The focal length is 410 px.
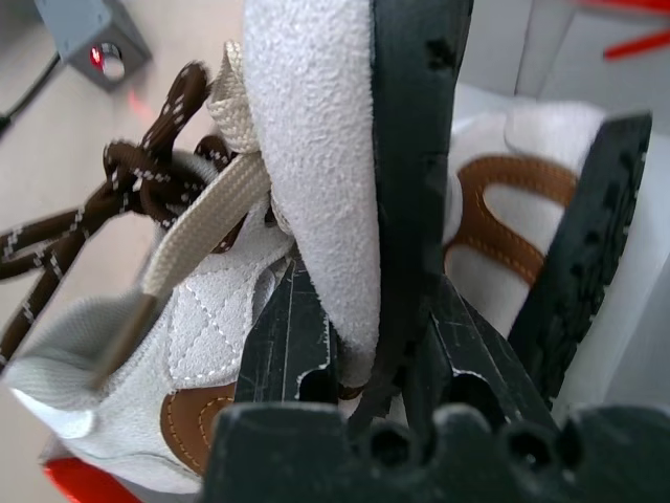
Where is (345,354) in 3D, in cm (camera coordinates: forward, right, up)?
(7.3, 0.3, -1.8)

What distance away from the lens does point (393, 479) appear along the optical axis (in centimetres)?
4.9

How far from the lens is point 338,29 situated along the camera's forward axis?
2.08 inches

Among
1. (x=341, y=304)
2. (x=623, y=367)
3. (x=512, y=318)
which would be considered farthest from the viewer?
(x=623, y=367)

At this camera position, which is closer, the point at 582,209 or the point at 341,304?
the point at 341,304

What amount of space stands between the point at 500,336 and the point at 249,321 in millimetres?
58

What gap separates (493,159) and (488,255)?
0.089 feet

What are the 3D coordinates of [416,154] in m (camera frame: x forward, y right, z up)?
(0.058, 0.012, 0.014)

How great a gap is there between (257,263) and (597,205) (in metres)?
0.086

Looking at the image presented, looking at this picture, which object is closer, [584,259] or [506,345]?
[506,345]

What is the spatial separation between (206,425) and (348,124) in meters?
0.088

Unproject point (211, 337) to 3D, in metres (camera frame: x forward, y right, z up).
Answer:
(0.104, -0.030, -0.022)

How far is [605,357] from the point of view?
140 millimetres

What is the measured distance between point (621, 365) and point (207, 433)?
5.25 inches

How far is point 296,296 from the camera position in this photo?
0.077 m

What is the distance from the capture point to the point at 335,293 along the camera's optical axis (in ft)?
0.212

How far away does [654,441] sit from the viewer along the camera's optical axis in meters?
0.053

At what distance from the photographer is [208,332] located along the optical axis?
10.4cm

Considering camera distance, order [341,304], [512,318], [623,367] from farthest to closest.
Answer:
[623,367]
[512,318]
[341,304]

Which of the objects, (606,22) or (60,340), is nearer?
(60,340)

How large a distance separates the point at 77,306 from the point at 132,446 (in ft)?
0.131

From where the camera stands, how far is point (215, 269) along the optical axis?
10.5 centimetres

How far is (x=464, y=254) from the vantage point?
10.9 cm
